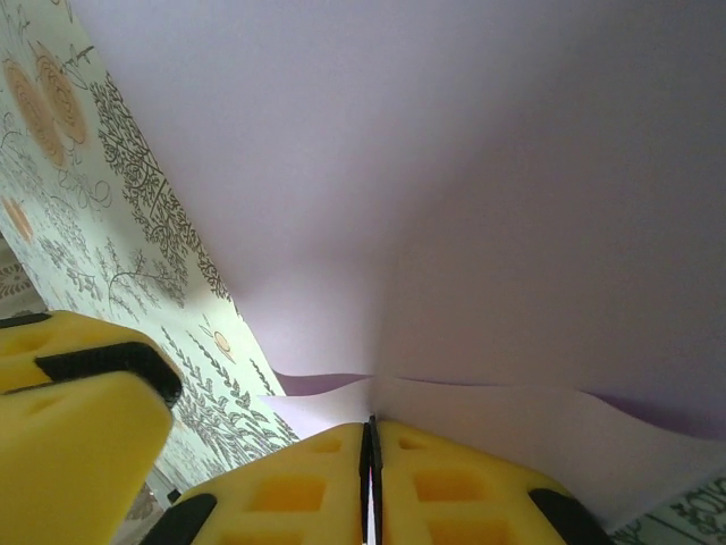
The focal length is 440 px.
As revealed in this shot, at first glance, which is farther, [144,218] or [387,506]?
[144,218]

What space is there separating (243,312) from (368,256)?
0.188 ft

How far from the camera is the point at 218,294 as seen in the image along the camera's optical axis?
0.400 feet

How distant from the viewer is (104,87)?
0.361 feet

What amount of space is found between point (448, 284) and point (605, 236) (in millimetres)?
22

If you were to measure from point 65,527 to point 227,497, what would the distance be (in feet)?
0.09

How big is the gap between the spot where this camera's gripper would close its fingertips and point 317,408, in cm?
2.1

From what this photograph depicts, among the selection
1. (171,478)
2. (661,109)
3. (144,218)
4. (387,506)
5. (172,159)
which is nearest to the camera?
(661,109)

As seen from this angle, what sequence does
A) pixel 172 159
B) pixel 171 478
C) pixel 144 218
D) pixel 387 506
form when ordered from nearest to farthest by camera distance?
1. pixel 387 506
2. pixel 172 159
3. pixel 144 218
4. pixel 171 478

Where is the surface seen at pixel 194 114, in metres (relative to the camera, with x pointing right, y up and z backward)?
(-0.034, 0.031, -0.087)

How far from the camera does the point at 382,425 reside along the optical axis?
0.09 meters

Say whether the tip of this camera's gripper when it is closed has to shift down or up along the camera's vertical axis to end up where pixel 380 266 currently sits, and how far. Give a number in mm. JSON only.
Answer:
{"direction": "up", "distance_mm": 37}

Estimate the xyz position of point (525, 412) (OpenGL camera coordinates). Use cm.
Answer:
(2.3, -2.0, -6.2)

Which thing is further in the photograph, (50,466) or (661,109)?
(50,466)

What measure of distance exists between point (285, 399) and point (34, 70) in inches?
5.19

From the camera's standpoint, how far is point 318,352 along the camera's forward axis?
0.318 ft

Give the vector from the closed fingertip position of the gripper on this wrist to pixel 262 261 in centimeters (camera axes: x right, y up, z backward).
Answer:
(-2.3, 3.8, -0.2)

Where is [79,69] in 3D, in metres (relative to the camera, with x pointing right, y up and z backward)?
(-0.076, 0.054, -0.116)

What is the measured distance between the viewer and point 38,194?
22.9cm

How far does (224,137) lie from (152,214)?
2.23 inches

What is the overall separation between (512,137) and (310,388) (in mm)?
81

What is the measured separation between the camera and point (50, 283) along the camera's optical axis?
359 millimetres

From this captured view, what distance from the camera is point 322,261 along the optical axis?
0.08 metres

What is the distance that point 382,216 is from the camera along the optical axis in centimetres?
6.4

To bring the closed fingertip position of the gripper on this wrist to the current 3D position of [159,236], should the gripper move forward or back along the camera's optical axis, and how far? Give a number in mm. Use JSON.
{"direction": "forward", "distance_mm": 40}

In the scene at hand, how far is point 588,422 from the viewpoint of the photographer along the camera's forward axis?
0.06 m

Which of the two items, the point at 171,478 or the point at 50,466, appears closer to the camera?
the point at 50,466
